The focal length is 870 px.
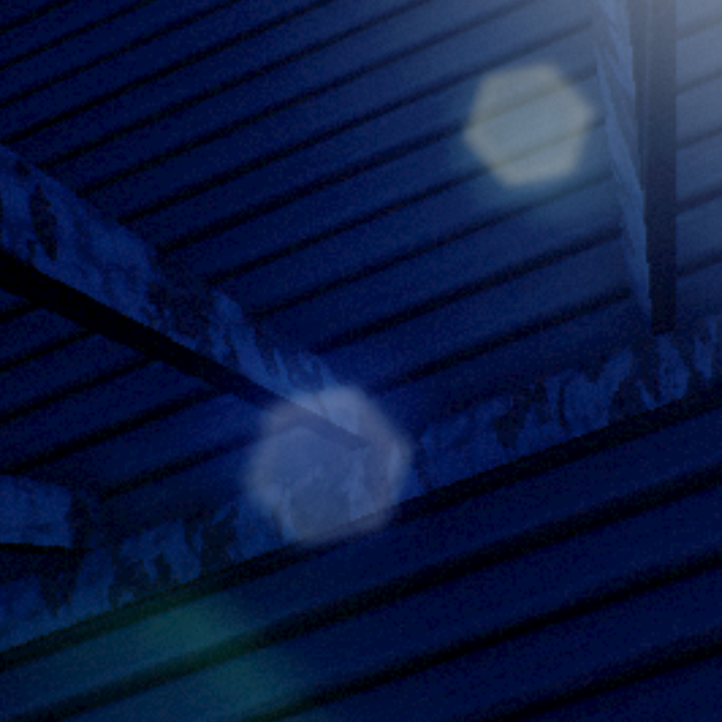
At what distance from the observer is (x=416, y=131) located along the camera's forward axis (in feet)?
8.15

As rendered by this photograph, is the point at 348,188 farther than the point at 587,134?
Yes

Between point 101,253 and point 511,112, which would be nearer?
point 101,253

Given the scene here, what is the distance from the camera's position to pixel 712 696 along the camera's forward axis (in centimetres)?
190

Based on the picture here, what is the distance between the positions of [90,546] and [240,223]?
3.18 feet

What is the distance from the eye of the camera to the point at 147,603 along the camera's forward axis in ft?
7.85

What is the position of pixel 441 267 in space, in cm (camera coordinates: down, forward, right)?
(-26, 235, 23)

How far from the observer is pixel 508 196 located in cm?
234

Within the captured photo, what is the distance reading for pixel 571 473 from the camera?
211 centimetres

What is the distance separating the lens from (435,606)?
214cm

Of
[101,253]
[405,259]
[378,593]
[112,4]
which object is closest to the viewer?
[101,253]

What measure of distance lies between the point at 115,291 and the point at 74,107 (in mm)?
1963

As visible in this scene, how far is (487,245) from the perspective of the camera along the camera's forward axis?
232 centimetres

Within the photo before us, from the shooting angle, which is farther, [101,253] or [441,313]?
[441,313]

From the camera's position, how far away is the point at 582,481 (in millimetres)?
2093

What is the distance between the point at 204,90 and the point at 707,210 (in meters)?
1.60

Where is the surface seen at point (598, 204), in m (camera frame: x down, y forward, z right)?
(-0.42, 2.25, 0.64)

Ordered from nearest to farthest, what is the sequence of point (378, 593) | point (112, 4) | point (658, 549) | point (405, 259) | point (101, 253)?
point (101, 253), point (658, 549), point (378, 593), point (405, 259), point (112, 4)

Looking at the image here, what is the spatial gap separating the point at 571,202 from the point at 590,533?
0.86m

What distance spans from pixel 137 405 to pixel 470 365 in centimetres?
97

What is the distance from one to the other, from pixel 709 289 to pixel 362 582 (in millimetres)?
1129

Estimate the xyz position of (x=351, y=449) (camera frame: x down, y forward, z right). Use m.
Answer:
(0.21, 2.23, -0.01)

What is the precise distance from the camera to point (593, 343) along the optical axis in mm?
2163
